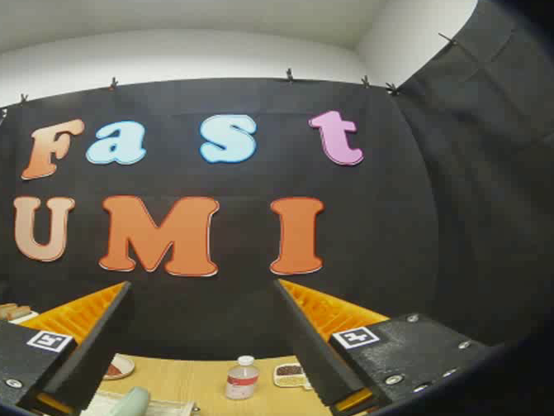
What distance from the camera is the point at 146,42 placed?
4.738ft

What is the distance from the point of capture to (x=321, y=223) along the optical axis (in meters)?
0.794

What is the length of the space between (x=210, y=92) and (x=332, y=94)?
462mm

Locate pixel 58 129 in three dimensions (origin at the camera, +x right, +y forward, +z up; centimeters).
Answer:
(-77.7, 70.8, 33.2)

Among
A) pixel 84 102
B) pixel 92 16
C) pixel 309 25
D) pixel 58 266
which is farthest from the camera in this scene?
pixel 309 25

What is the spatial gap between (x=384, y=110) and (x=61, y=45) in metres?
2.255

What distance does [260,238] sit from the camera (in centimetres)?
74.4

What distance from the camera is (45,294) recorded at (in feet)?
1.932

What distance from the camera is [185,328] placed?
0.652 metres

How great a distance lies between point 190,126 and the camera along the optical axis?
0.795 meters

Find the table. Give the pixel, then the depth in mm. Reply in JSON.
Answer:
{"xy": [196, 383], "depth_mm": 549}

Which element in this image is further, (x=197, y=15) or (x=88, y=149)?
(x=197, y=15)

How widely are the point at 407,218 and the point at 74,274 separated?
1.080 metres

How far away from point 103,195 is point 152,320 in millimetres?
454

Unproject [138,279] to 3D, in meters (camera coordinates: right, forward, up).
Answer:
(-0.369, 0.655, -0.235)

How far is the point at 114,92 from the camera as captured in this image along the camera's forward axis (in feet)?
2.594

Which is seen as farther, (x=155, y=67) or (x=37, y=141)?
(x=155, y=67)

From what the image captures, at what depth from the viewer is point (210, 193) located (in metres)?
0.750
